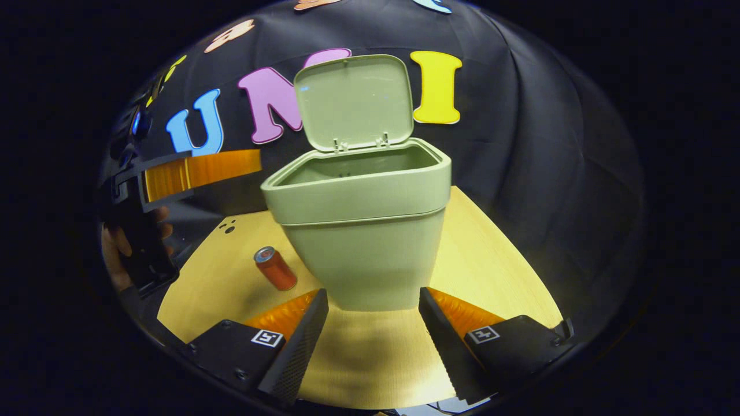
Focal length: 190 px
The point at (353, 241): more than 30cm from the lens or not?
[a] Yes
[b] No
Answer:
b
